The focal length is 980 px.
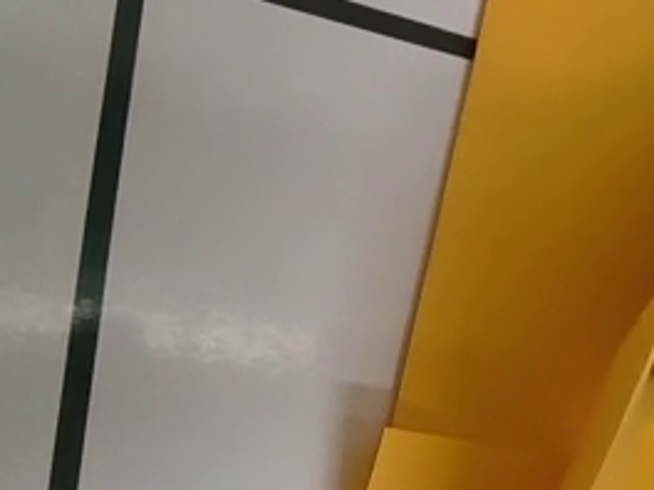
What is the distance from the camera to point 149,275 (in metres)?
0.134

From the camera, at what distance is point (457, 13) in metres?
0.165

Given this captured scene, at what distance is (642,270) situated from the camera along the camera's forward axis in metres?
0.192

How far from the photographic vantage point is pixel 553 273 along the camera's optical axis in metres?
0.179

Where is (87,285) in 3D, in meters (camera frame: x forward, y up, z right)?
(0.130, -0.005, -0.031)

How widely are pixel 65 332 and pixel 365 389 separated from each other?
0.162 ft

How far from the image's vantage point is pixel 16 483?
12.5 centimetres

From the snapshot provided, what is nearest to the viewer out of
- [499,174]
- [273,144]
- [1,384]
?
[1,384]

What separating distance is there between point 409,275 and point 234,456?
4.0cm

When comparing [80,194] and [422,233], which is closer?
[80,194]

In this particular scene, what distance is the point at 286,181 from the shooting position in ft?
0.481

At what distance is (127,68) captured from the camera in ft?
0.432

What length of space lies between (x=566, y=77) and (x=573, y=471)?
0.232 feet

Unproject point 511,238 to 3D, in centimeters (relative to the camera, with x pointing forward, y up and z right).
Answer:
(17.3, 0.1, 3.2)

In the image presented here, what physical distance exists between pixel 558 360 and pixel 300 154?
0.213 ft

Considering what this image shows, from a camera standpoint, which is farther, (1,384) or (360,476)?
(360,476)

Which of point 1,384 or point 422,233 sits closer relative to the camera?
point 1,384

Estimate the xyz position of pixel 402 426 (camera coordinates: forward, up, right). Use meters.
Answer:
(0.159, -0.028, 0.012)

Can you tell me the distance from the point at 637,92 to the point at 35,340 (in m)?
0.125

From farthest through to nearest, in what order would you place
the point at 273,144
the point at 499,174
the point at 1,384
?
the point at 499,174, the point at 273,144, the point at 1,384

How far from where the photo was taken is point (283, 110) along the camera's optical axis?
0.146m

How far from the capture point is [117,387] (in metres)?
0.132

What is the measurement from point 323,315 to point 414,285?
1.8 cm
